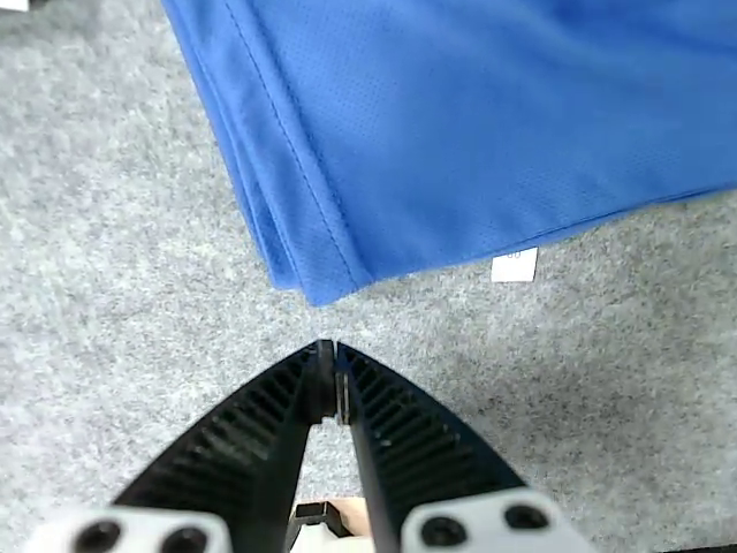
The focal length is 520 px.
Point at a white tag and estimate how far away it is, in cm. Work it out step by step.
Pixel: (515, 265)
Edges: (492, 266), (536, 264)
Size in pixels = √((536 − 492)² + (266 − 264)²) = 44 px
True size ≈ 1.4 cm
Distance from the camera = focal length × true size ÷ size in pixels = 520 × 1.4 ÷ 44 = 16.5 cm
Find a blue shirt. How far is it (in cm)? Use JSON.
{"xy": [461, 115], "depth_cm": 15.4}
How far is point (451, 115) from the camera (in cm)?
15.4
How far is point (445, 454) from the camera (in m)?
0.090
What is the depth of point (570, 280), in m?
0.173
